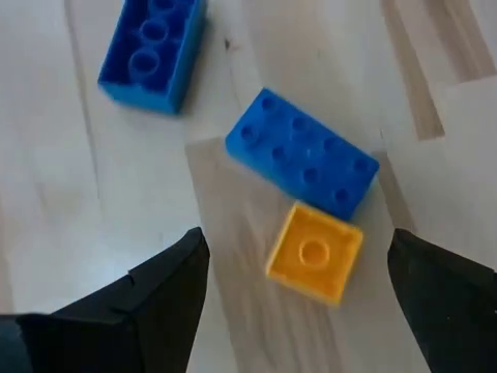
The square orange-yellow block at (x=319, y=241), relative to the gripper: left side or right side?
Right.

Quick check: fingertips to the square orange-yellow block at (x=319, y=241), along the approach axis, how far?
Still 2.8cm.

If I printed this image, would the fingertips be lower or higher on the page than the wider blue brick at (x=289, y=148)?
The fingertips are lower in the image.

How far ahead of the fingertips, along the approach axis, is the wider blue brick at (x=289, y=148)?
Something like 4.8cm.

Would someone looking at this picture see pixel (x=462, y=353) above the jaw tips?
No.

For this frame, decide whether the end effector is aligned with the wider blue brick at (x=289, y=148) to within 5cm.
yes

